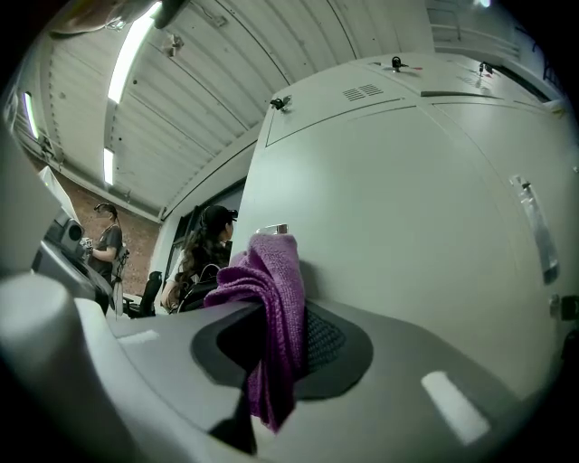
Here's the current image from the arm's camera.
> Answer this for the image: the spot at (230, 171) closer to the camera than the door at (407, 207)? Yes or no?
no
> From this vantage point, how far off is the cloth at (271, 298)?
8.1 cm, roughly.
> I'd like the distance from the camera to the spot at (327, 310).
It's 7.5 cm away.
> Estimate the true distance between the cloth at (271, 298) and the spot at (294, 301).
Roughly 1.4 cm in a straight line.
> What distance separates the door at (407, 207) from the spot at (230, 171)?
Around 213.6 cm.
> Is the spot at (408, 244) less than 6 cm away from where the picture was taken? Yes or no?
no
